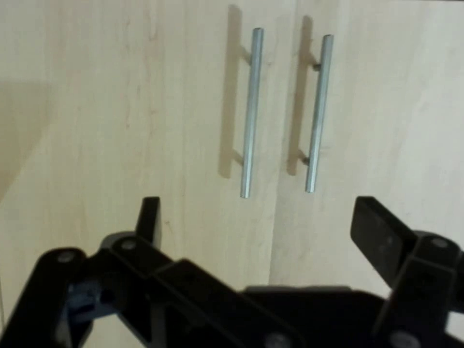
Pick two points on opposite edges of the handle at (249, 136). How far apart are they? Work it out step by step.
True size: about 21.8 cm
Opposite edges: (244, 198), (258, 28)
Size in pixels = sqrt((258 - 244)^2 + (198 - 28)^2) = 171 px
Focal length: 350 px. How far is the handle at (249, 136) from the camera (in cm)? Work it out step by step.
Distance = focal length * true size / size in pixels = 350 * 21.8 / 171 = 44.6 cm
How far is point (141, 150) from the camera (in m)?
0.49
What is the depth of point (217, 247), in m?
0.53
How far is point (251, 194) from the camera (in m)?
0.51
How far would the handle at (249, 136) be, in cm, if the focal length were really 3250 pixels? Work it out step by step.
Distance = focal length * true size / size in pixels = 3250 * 21.8 / 171 = 414.3 cm
